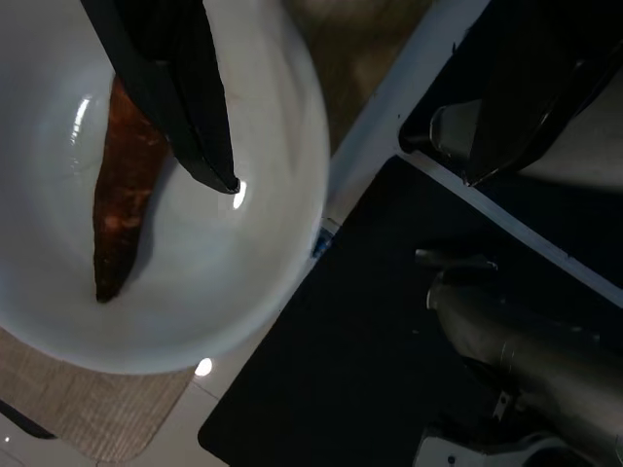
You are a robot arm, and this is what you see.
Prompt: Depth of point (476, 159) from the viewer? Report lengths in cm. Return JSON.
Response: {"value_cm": 9.9}

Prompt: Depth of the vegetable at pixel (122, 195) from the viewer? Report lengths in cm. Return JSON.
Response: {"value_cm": 16.6}

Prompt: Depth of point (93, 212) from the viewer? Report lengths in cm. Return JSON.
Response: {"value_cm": 17.2}

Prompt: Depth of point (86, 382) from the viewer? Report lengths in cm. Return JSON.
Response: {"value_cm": 20.5}

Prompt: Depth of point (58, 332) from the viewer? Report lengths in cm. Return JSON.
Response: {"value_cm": 15.9}

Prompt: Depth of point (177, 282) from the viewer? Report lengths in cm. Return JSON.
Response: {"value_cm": 18.0}

